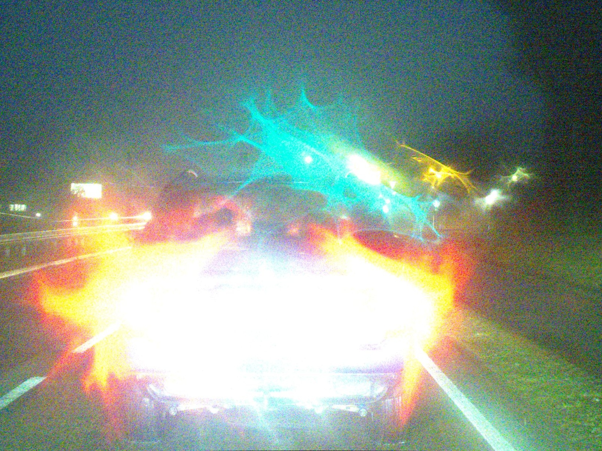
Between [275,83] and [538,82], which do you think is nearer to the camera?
[275,83]

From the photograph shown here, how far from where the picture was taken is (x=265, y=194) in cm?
751

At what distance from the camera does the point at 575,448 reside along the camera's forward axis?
7916 millimetres

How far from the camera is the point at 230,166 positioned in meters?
7.30

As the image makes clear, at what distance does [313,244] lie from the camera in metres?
7.30

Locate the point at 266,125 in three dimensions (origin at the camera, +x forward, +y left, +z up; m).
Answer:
(7.29, 0.19, 0.56)

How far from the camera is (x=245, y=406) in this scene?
731 centimetres

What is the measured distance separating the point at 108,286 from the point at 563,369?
530 cm

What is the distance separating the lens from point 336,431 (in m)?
7.21

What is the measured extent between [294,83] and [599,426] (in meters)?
3.09

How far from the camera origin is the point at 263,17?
282 inches

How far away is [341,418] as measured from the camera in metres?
7.31

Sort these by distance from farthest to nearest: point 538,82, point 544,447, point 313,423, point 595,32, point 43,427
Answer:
point 538,82
point 595,32
point 43,427
point 544,447
point 313,423

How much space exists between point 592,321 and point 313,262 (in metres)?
9.75

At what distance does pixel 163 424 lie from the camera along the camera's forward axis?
7.40m

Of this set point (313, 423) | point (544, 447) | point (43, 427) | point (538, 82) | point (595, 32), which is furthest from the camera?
point (538, 82)

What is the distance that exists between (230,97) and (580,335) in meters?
8.27

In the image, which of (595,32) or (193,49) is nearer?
(193,49)

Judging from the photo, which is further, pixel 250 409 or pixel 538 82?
pixel 538 82

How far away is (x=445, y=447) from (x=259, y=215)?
189 cm

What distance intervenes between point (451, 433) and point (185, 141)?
2.93 meters

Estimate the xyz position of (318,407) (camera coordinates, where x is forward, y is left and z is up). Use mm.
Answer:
(7215, -95, -1015)

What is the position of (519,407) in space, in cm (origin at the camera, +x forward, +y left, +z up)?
(960, -162, -135)
